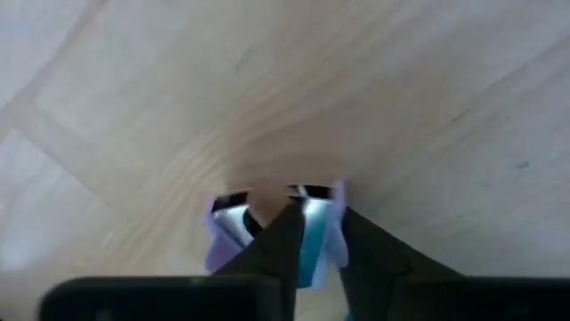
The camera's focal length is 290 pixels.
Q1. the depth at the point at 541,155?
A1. About 9.6 centimeters.

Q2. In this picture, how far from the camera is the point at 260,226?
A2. About 10.9 centimeters.

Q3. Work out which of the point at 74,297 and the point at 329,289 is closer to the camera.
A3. The point at 74,297.

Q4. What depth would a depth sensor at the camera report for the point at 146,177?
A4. About 11.6 centimeters.

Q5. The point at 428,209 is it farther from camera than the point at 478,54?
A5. Yes.

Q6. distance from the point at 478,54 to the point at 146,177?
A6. About 12.4 centimeters.

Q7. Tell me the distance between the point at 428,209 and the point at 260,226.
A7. About 6.5 centimeters.

